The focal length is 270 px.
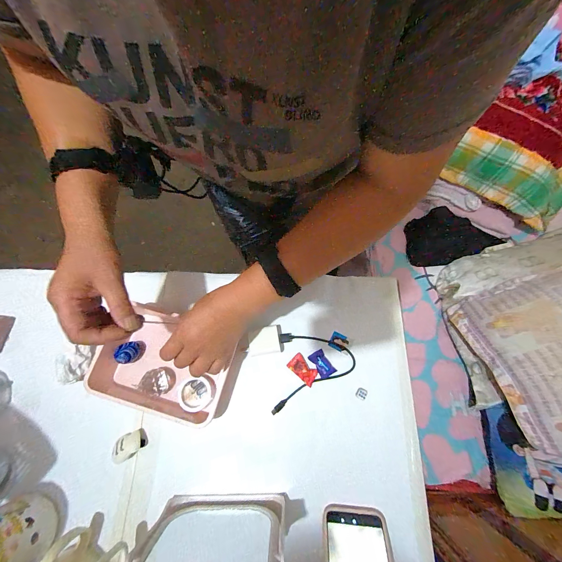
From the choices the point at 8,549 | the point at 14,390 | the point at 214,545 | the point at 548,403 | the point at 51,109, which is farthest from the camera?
the point at 548,403

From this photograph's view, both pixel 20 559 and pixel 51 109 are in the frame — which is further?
pixel 20 559

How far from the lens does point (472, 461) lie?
0.620 meters

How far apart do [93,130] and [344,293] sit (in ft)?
1.347

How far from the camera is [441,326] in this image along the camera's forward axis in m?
0.745

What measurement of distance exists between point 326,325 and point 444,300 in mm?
490

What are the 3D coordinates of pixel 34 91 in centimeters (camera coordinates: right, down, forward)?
(-25.9, -19.9, 28.4)

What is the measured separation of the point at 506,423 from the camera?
58.4 centimetres

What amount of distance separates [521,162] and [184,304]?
899 millimetres

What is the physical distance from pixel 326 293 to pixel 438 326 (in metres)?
0.458

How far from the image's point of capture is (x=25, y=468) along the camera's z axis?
404 millimetres

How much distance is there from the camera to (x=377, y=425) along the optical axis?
15.75 inches

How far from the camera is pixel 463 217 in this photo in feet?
2.779

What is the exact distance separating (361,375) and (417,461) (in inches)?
5.32

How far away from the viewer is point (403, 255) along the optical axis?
0.847 metres

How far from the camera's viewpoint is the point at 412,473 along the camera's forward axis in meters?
0.383

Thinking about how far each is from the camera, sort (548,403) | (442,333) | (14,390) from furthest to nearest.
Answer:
(442,333) > (548,403) > (14,390)

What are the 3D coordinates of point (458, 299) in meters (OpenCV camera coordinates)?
(0.478, 0.050, 0.728)

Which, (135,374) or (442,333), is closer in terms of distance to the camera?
(135,374)

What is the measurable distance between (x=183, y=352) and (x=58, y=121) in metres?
0.290

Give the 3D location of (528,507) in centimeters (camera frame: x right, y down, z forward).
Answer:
(48.1, 44.2, 52.6)

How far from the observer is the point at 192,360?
0.351 m

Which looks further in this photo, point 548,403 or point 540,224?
point 540,224
